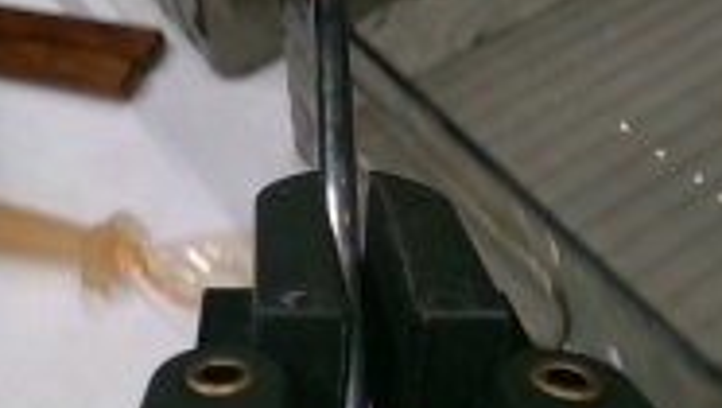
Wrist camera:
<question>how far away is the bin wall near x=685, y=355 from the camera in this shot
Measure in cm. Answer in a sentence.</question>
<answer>The depth is 14.8 centimetres.</answer>
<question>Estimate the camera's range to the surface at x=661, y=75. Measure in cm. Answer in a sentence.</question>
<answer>The camera is 29.4 centimetres from the surface at x=661, y=75.</answer>
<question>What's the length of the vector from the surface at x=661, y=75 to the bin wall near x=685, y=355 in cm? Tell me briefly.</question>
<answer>16.7 centimetres</answer>
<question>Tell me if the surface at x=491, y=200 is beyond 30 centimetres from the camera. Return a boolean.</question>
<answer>false</answer>
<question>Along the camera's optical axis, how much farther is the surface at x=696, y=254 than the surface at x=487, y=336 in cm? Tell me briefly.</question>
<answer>17.6 centimetres behind.</answer>
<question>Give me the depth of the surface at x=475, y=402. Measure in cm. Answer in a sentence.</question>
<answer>It's roughly 7.5 centimetres from the lens.</answer>
